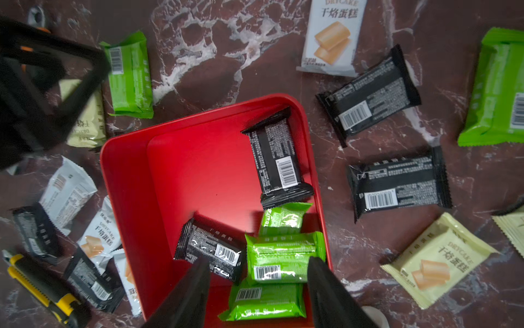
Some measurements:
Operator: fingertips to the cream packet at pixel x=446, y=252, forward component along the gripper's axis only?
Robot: 5.7 cm.
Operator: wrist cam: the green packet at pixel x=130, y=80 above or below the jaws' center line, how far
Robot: Up: 7.2 cm.
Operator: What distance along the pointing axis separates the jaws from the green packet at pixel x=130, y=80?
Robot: 15.2 cm.
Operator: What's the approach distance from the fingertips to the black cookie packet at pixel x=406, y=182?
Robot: 8.2 cm.
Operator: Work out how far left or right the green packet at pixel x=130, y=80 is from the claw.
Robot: Left: 14.0 cm.
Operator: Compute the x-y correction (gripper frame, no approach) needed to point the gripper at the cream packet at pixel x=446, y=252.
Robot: Right: 17.6 cm / down: 6.0 cm.
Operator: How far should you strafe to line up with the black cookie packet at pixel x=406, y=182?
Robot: Right: 13.7 cm.
